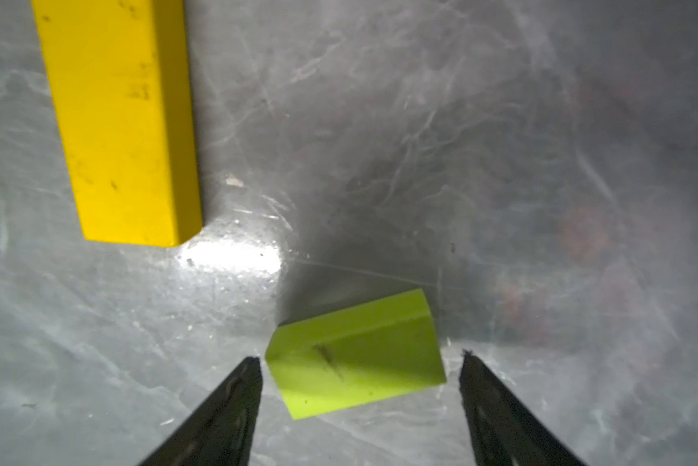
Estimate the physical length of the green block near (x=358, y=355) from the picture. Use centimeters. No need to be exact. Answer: around 6 cm
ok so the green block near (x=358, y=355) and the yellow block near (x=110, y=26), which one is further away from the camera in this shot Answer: the green block
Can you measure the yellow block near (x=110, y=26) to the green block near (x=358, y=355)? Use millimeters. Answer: around 112 mm
